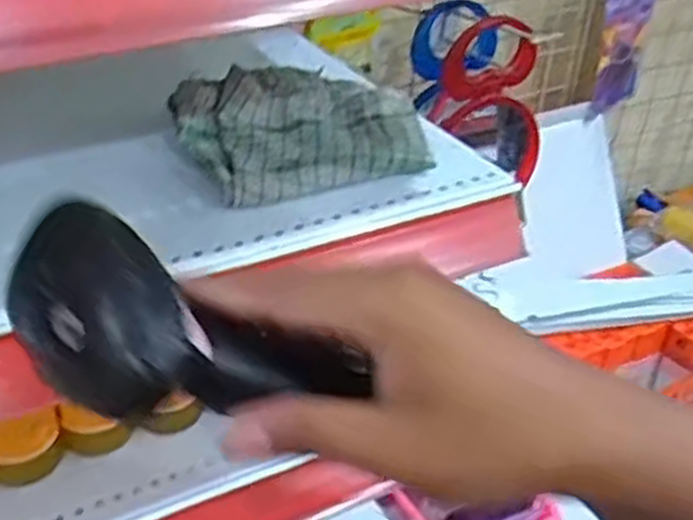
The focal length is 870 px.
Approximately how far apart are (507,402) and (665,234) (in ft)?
3.075

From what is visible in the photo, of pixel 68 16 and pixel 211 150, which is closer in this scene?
pixel 68 16

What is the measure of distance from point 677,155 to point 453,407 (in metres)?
1.133

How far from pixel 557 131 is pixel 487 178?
0.560m

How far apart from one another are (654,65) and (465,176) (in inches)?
29.31

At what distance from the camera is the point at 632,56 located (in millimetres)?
1089

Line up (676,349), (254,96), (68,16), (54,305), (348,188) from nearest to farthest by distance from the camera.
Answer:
(54,305) → (68,16) → (348,188) → (254,96) → (676,349)

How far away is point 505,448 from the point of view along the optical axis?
0.294 m

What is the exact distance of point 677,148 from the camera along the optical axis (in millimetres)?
1305

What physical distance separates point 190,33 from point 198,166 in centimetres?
18.7

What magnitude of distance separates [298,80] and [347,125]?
60mm

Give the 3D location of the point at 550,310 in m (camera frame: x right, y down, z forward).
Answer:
(0.228, 0.056, 1.004)

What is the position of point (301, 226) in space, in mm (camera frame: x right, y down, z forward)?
(-26, -20, 494)

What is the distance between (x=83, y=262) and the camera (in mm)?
307

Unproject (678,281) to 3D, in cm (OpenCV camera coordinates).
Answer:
(38.9, 2.4, 106.0)

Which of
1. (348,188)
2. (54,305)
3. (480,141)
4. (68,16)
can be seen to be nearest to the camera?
(54,305)

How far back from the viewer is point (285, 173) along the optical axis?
1.697 ft

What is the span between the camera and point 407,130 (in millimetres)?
554

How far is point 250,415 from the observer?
0.312m

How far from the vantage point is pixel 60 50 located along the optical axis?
0.333 m

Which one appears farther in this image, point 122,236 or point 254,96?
point 254,96

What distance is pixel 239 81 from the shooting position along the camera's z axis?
558 mm
